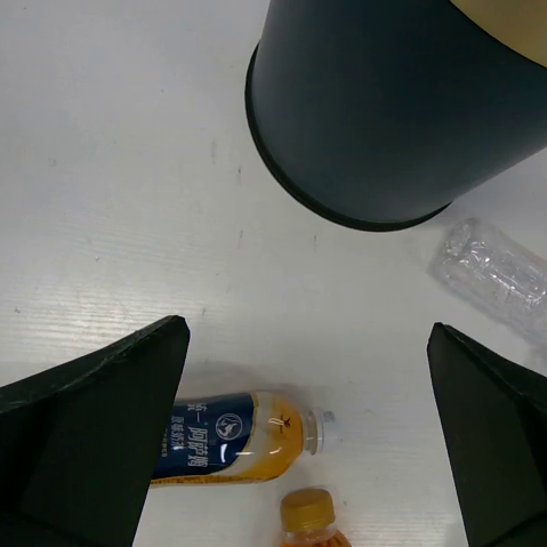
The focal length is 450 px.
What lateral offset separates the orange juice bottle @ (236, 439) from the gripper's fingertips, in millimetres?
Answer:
51mm left
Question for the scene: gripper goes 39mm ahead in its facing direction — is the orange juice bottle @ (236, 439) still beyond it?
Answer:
nope
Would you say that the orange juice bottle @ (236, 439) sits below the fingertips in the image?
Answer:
yep
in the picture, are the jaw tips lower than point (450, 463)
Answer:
nope
